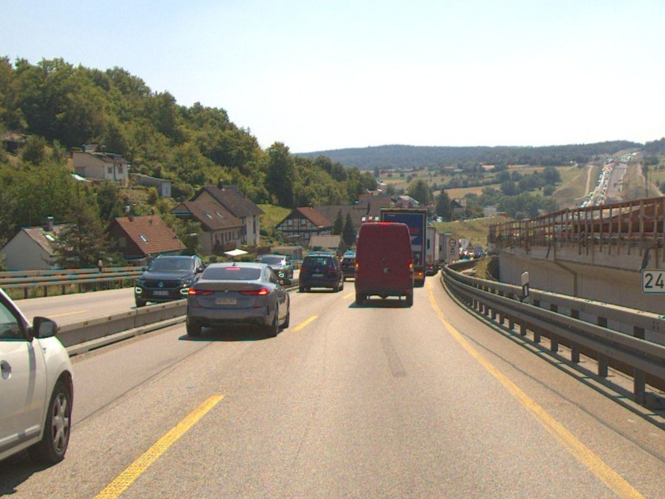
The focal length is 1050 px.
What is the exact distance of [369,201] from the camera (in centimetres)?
5807

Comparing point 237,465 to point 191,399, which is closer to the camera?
point 237,465

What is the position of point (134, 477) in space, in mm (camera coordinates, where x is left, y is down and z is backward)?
(1399, 1544, -7492)

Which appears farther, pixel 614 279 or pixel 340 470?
pixel 614 279

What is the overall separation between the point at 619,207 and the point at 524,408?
93.0 ft

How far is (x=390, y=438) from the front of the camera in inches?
356

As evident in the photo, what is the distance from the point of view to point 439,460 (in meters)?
8.03

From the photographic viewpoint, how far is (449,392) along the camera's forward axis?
1223 cm

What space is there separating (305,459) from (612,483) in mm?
2336

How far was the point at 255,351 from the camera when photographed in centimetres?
1755

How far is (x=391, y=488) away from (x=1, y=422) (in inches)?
102

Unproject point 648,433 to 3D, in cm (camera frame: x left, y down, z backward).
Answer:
(-288, 159, -942)

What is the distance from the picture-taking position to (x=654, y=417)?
10338mm

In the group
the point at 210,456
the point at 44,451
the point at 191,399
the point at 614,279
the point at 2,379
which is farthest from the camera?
the point at 614,279

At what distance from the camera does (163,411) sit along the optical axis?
10.6 meters

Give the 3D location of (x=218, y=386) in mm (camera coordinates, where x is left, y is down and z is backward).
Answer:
(1378, 1582, -12746)

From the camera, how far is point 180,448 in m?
8.63

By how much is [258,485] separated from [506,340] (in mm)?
13466

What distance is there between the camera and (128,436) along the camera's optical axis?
9171 millimetres

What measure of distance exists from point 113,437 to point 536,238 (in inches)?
2075

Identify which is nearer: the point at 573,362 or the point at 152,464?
the point at 152,464

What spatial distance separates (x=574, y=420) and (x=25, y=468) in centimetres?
530

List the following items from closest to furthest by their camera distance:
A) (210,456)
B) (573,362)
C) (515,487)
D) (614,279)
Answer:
1. (515,487)
2. (210,456)
3. (573,362)
4. (614,279)
